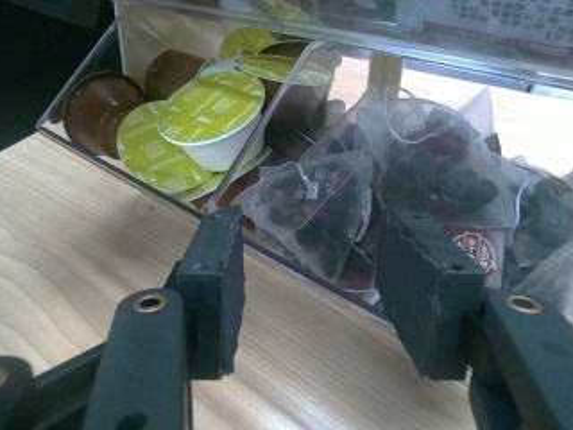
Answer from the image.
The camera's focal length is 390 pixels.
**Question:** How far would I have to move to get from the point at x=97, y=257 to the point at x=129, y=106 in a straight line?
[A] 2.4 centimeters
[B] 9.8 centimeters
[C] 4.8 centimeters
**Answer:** B

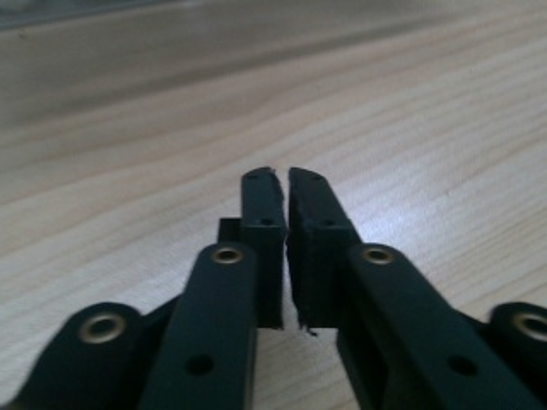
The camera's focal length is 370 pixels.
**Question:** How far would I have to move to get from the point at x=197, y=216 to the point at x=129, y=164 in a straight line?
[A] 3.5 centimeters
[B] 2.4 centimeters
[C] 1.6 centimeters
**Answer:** A

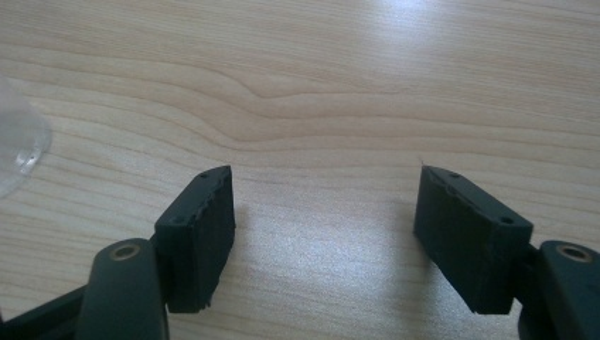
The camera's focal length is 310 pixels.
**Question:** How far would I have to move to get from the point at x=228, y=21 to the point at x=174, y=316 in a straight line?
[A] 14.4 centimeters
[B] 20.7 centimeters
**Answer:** A

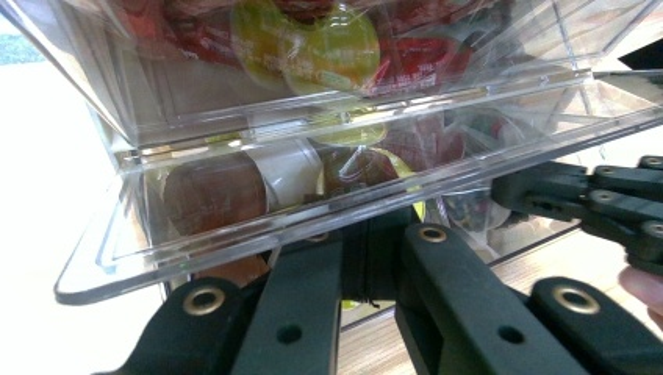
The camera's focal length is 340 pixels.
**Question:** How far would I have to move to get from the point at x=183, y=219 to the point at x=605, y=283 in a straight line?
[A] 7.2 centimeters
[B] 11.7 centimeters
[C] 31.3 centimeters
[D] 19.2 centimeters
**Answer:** C

